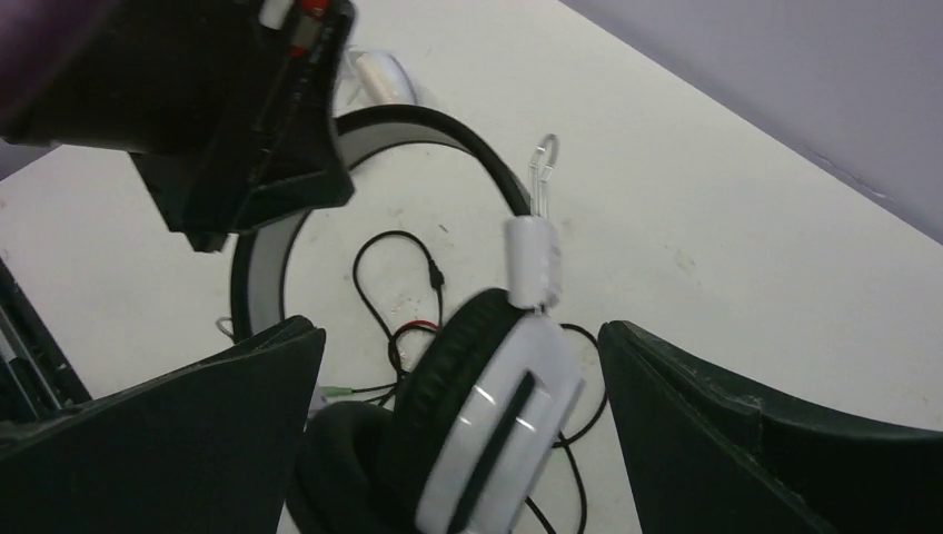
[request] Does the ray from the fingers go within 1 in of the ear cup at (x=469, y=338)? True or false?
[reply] true
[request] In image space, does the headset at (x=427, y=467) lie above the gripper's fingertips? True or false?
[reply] false
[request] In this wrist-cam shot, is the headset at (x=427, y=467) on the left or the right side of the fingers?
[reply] left
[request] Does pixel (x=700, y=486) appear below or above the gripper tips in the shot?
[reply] below
